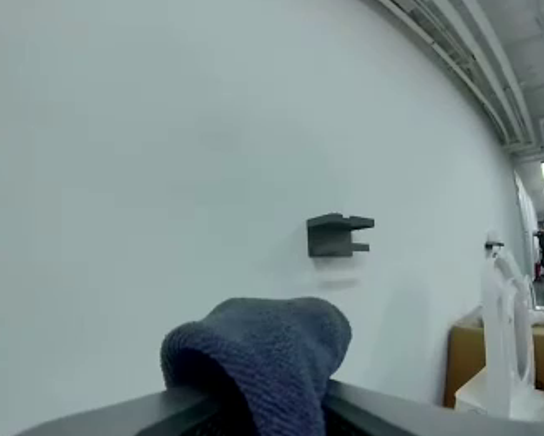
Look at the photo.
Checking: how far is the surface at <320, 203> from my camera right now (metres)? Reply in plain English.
Somewhere near 0.679 meters.
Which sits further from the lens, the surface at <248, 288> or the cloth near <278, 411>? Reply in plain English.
The surface at <248, 288>, I'd say.
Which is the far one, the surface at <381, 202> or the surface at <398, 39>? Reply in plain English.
That would be the surface at <398, 39>.
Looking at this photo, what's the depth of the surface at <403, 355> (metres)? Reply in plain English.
Looks like 0.771 meters.
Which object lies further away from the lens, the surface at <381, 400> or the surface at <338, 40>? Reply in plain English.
My answer is the surface at <338, 40>.
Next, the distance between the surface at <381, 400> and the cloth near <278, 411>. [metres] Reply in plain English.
About 0.038 meters, straight-line.
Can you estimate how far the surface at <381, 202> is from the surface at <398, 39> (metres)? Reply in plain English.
I'd say 1.269 meters.
